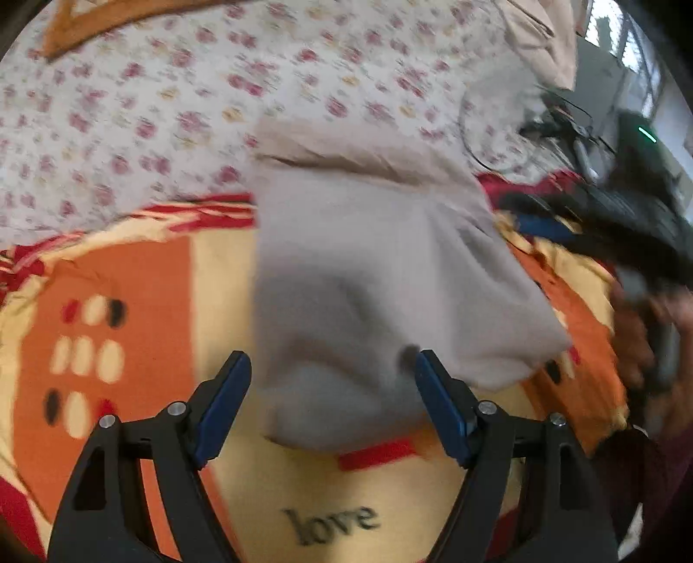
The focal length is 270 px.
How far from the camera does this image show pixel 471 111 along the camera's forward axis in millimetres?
365

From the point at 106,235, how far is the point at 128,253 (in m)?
0.07

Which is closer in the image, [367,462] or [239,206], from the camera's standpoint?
[367,462]

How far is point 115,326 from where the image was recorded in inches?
6.83

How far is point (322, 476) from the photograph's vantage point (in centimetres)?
13.3

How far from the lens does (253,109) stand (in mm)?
276

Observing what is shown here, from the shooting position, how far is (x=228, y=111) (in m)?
0.27

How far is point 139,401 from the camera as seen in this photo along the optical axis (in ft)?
0.46

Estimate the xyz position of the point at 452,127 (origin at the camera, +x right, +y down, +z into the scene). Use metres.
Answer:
(0.203, -0.268, 0.367)

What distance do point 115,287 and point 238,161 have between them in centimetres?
20.7

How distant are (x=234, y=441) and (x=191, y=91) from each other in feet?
1.25

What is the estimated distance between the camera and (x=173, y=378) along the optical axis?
0.16 m

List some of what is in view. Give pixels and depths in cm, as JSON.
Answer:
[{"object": "floral sheet", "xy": [173, 108], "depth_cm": 24.0}, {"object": "orange blanket", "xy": [130, 277], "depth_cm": 21.3}]

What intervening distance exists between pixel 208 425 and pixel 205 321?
14.4 centimetres

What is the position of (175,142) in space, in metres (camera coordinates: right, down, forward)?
(-0.198, -0.176, 0.255)

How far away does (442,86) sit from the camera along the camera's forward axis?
0.35m

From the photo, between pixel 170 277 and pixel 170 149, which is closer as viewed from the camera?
pixel 170 277

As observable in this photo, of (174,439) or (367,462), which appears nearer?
(174,439)
